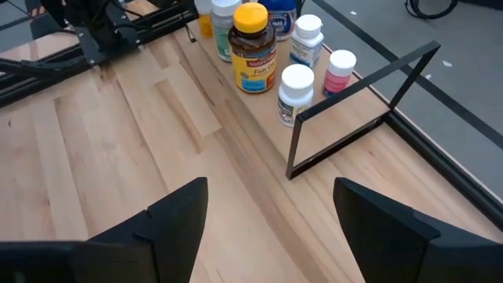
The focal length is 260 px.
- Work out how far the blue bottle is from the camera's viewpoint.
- 461 mm
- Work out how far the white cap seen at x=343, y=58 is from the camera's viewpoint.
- 375 mm
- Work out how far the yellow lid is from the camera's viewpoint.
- 349 mm
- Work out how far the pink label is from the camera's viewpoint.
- 396 mm
